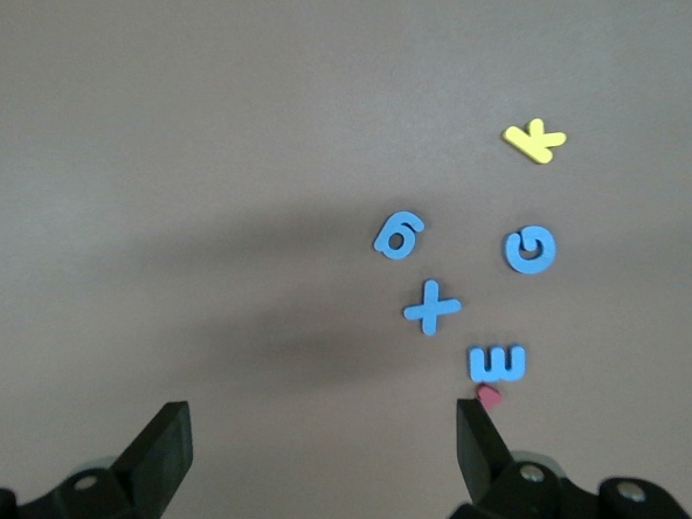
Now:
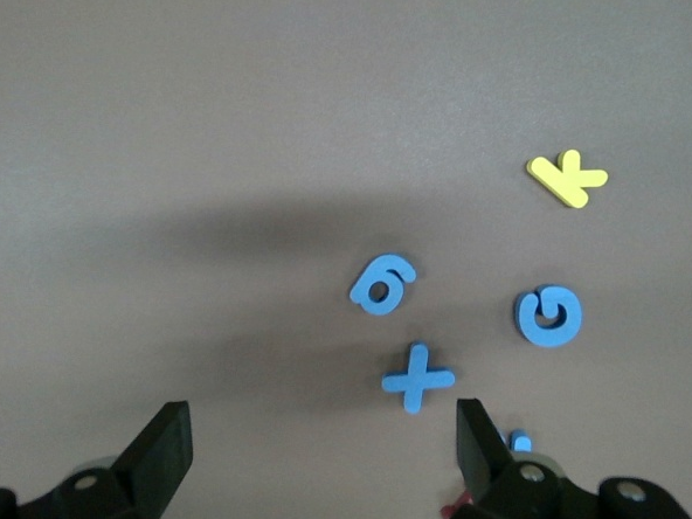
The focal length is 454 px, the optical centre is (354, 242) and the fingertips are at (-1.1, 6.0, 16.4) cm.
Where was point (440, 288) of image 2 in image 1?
[443, 235]
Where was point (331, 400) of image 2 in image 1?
[362, 332]
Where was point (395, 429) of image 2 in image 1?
[417, 350]
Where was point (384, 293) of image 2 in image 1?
[400, 242]
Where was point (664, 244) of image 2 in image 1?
[615, 186]
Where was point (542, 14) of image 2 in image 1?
[506, 16]
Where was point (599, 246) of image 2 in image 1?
[564, 191]
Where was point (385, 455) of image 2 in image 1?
[410, 371]
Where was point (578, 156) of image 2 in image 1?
[541, 123]
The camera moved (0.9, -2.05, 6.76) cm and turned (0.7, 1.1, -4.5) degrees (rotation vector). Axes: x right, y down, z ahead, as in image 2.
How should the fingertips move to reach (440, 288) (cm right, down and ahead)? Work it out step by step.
Same point in image 1: (443, 235)
Lens distortion: small
Corrected for the turn = (443, 235) rotated by (-0.7, -1.1, 4.5) degrees = (434, 247)
Disparity in y = 247 - 288 = -41 px
Pixels from centre = 247 - 242 = 5 px
Depth = (focal length · move down - pixels from centre · move ahead) / disparity = (454 · (-2.05) - 5 · 6.76) / (-41) = (-930.7 - 33.8) / (-41) = -964.5 / (-41) = 23.5 cm
Right of the camera = (x - centre x) · depth / focal length = (440 - 354) · 23.5 / 454 = 4.5 cm
Down from the camera = (y - centre y) · depth / focal length = (288 - 242) · 23.5 / 454 = 2.4 cm
Offset = (right, down, depth) - fingertips = (4.5, 2.4, 23.5) - (-1.1, 6.0, 16.4) = (5.6, -3.6, 7.1) cm
If I closed now, would that point be between the fingertips? no
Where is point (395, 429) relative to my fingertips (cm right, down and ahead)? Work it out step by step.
Same point in image 1: (417, 350)
Lens distortion: small
Corrected for the turn = (417, 350) rotated by (-0.7, -1.1, 4.5) degrees = (399, 360)
Disparity in y = 360 - 429 = -69 px
Pixels from centre = 360 - 242 = 118 px
Depth = (focal length · move down - pixels from centre · move ahead) / disparity = (454 · (-2.05) - 118 · 6.76) / (-69) = (-930.7 - 797.68) / (-69) = -1728.38 / (-69) = 25.0 cm
Right of the camera = (x - centre x) · depth / focal length = (395 - 354) · 25.0 / 454 = 2.3 cm
Down from the camera = (y - centre y) · depth / focal length = (429 - 242) · 25.0 / 454 = 10.3 cm
Offset = (right, down, depth) - fingertips = (2.3, 10.3, 25.0) - (-1.1, 6.0, 16.4) = (3.4, 4.3, 8.6) cm
If I closed now, would that point be between the fingertips? no
